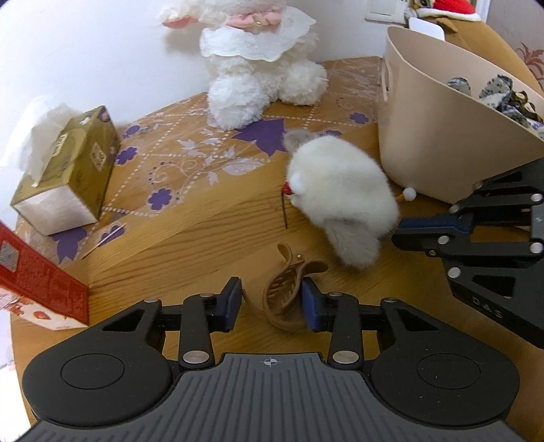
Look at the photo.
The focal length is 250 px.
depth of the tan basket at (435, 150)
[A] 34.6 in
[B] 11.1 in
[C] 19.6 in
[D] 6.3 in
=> D
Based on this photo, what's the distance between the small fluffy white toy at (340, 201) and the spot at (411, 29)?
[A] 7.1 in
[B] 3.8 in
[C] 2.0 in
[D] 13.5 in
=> D
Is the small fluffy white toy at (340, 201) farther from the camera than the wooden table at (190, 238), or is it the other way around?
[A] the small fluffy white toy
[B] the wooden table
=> B
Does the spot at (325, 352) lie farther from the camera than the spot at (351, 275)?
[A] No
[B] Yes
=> A
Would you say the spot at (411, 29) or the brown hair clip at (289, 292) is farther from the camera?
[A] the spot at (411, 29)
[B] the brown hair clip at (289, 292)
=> A
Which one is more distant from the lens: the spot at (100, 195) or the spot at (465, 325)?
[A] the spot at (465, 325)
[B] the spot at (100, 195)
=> B
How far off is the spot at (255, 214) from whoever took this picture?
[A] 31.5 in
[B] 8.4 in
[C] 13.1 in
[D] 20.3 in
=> B
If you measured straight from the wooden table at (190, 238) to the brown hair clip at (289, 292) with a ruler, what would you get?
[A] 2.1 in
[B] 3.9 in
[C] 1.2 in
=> B
